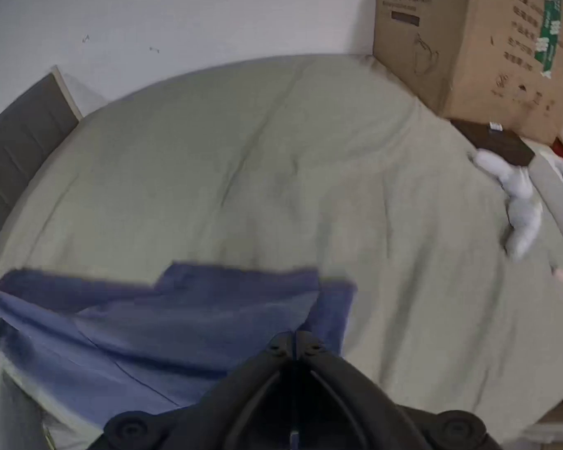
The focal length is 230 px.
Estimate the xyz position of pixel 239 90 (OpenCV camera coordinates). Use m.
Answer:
(-0.119, -0.378, 0.585)

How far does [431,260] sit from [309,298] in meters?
0.156

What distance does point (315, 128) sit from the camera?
417 millimetres

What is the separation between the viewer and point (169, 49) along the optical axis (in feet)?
2.494

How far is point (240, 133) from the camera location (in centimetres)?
43.3

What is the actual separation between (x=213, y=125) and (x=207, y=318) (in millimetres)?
418

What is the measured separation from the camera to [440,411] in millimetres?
142

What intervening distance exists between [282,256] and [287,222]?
0.049 m

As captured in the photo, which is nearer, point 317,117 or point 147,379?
point 147,379

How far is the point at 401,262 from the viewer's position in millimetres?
245

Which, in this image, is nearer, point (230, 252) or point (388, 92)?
point (230, 252)

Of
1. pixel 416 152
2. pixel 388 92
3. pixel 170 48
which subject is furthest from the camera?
pixel 170 48

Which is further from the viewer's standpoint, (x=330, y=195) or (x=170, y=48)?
(x=170, y=48)

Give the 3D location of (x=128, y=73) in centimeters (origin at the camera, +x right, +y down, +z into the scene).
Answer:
(-73.4, -73.2, 81.2)

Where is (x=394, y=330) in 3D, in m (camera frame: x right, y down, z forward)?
(0.113, 0.105, 0.202)

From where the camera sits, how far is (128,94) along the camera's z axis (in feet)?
2.876

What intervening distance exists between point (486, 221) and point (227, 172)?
16.31 inches

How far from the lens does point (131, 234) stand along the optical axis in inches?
12.51

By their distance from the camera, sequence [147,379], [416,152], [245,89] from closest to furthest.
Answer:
1. [147,379]
2. [416,152]
3. [245,89]

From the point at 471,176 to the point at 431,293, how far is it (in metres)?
0.253

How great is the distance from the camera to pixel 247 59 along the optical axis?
32.88 inches

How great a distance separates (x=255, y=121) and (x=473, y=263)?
459 mm

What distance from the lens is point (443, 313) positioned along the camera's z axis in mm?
202
